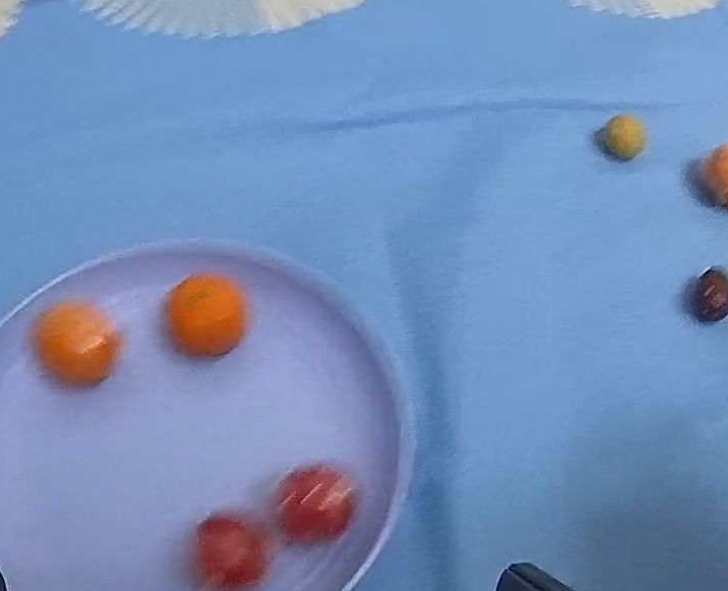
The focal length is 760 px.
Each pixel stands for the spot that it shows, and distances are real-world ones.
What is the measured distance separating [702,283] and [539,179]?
0.11 meters

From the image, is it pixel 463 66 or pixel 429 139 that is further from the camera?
pixel 463 66

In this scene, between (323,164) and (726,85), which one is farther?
(726,85)

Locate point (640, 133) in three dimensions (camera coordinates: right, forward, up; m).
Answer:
(0.167, 0.424, 0.099)

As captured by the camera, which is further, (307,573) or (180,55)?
(180,55)

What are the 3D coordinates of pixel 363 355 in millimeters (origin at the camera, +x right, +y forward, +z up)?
(0, 321, -25)

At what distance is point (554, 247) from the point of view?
1.267ft

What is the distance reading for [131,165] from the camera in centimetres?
41.6

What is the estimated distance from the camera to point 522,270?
376mm

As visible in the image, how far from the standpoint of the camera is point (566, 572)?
28.1 centimetres

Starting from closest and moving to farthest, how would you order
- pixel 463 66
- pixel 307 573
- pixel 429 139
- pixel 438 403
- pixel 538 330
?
pixel 307 573 < pixel 438 403 < pixel 538 330 < pixel 429 139 < pixel 463 66

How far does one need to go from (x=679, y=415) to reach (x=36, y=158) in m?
0.38

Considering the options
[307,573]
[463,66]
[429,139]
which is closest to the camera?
[307,573]

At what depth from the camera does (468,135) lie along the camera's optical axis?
435 mm

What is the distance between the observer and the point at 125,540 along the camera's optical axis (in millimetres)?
280

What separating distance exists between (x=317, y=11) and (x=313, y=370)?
29.5 centimetres

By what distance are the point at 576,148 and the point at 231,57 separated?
0.23m

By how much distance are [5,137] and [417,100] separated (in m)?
0.26

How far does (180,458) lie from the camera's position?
0.30m

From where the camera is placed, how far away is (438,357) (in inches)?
13.43

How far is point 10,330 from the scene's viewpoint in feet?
1.04

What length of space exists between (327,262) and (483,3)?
0.878 feet

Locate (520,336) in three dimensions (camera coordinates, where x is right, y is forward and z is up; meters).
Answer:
(0.074, 0.351, -0.018)
